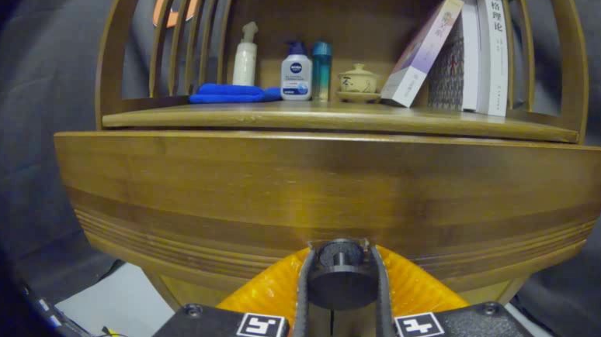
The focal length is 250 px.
Input: Distance of the surface at (506, 30) relative to the folded blue cloth @ (231, 94)? Round it. Say it as you would aloud.
Output: Eighteen inches.
Input: Point to a white pump bottle.
Output: (244, 59)
Input: I'd like the distance from the camera to the white-and-blue bottle. Round it. Say it as you would aloud.
Output: Eighteen inches.
Input: Find a small lidded cup and give the pixel.
Output: (359, 81)
Input: How far away does the surface at (206, 206) sit from the point where this was shot? Round it. Say it as you would aloud.
Output: Six inches.
Input: How far is the surface at (509, 214) from where the picture was taken? Round it. Say it as you would aloud.
Output: Five inches.
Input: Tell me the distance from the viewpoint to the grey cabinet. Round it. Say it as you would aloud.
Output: Not in frame.
